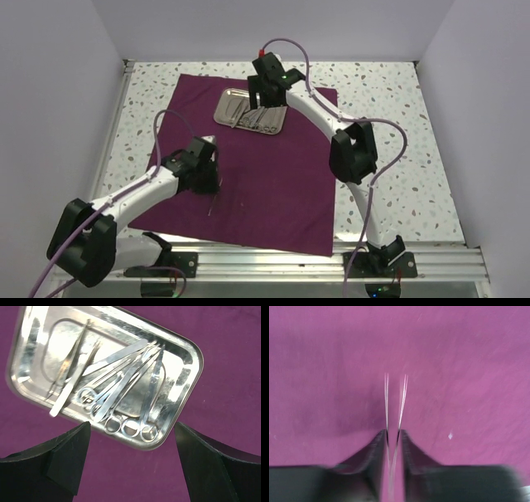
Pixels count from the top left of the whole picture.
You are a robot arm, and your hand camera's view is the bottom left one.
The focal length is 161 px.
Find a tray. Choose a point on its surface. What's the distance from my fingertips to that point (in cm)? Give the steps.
Where the fingertips would meet: at (132, 425), depth ≈ 14.9 cm
Tray: at (192, 350), depth ≈ 21.0 cm
Ahead = object depth − fingertip depth = 21.0 − 14.9 = 6.1 cm
Right of the fingertips ≈ 7.8 cm
Down from the fingertips ≈ -9.1 cm
Distance = √(ahead² + right² + down²) = √(6.1² + 7.8² + (-9.1)²) = 13.4 cm
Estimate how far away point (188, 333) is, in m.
0.208
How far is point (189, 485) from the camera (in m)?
0.108
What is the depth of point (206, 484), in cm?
8.3
